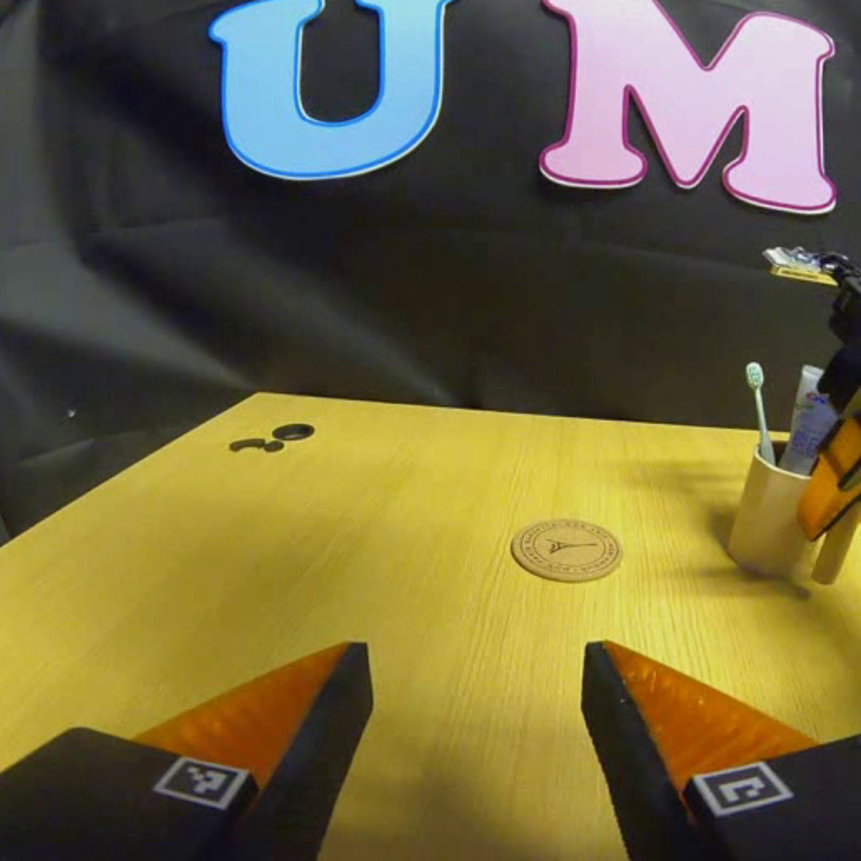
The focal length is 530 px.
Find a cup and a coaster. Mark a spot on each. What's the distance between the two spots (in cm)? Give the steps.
Cup: at (768, 521), depth ≈ 36.9 cm
Coaster: at (566, 549), depth ≈ 42.6 cm
Difference across the image ≈ 15.8 cm
Depth difference = 42.6 - 36.9 = 5.7 cm
Straight-line distance = √(difference across the image² + depth difference²) = √(15.8² + 5.7²) = 16.8 cm
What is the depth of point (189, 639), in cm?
28.7
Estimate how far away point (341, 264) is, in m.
0.642
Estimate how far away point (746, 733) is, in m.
0.089
